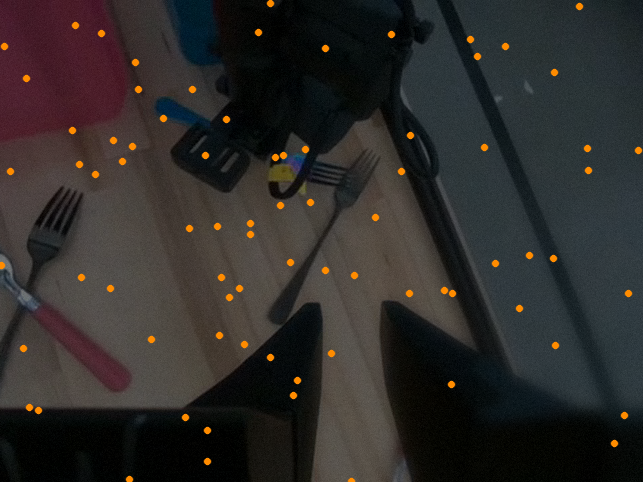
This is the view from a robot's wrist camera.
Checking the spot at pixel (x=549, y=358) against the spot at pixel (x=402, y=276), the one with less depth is the spot at pixel (x=402, y=276).
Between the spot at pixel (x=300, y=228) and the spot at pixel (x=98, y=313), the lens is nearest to the spot at pixel (x=98, y=313).
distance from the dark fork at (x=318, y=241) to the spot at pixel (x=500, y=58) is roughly 161.6cm
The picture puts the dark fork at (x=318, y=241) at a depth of 44.8cm.
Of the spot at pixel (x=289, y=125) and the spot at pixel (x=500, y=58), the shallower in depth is the spot at pixel (x=289, y=125).
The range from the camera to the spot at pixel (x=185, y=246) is 40.3cm.
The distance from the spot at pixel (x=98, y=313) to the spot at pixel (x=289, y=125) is 23.0cm.
